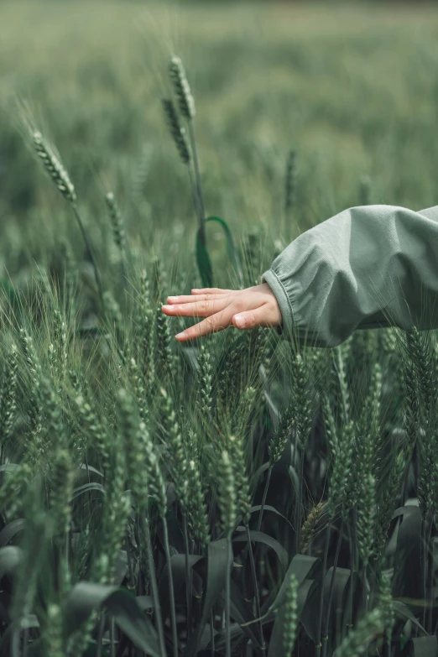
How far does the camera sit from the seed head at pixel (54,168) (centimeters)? 136.6 centimeters.
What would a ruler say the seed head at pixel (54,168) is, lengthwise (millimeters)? 107 millimeters.
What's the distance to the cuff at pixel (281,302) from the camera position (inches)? 44.4 inches.
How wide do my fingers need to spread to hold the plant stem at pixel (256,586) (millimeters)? 3 millimeters.
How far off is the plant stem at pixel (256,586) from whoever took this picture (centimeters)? 106.8 centimeters.
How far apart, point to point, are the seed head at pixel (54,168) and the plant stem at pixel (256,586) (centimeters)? 61.6 centimeters.
